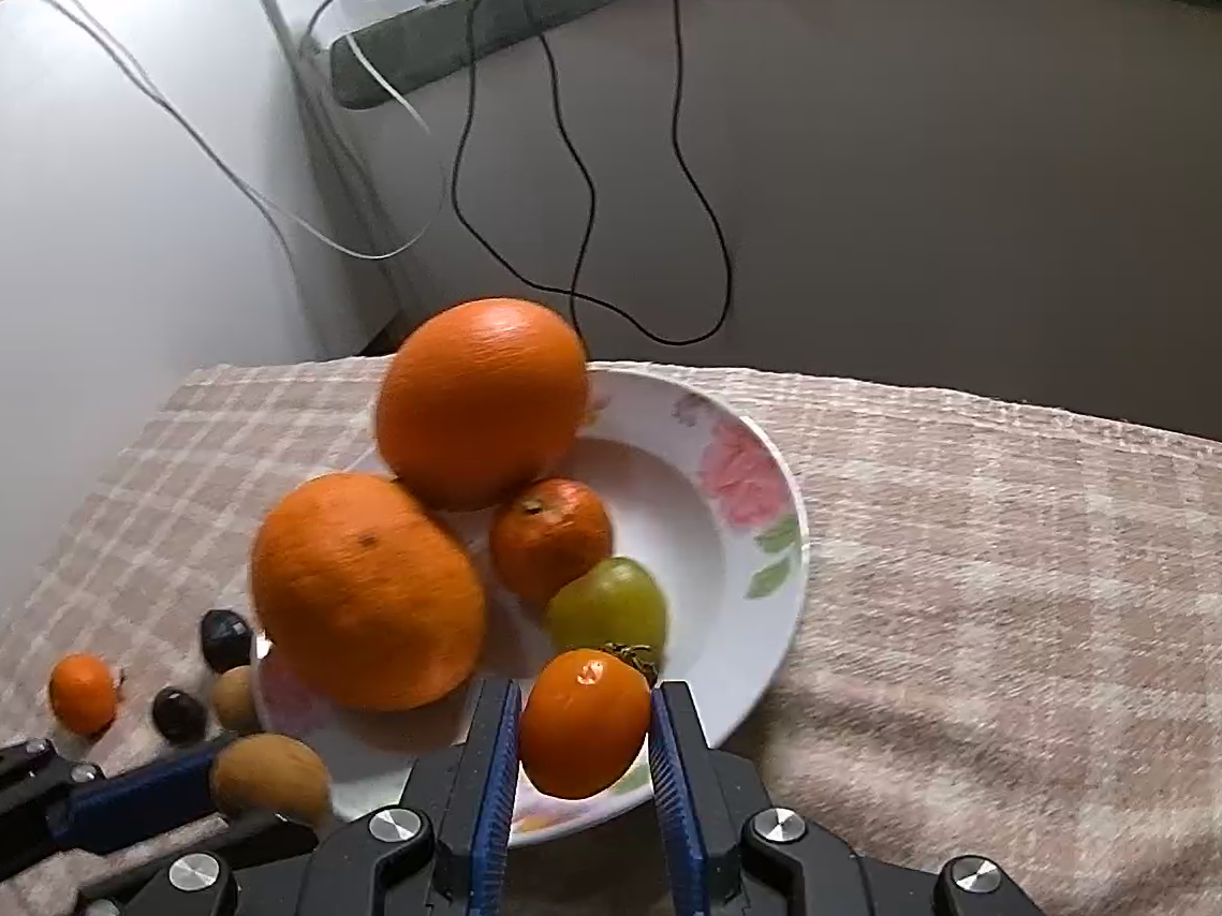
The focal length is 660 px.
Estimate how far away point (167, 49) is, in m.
0.37
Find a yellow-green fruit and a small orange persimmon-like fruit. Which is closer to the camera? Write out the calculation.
Yellow-green fruit: at (607, 603), depth ≈ 17.6 cm
Small orange persimmon-like fruit: at (584, 736), depth ≈ 11.2 cm
Compare the depths: 11.2 < 17.6
Answer: small orange persimmon-like fruit
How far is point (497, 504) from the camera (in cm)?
21.1
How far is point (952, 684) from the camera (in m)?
0.16
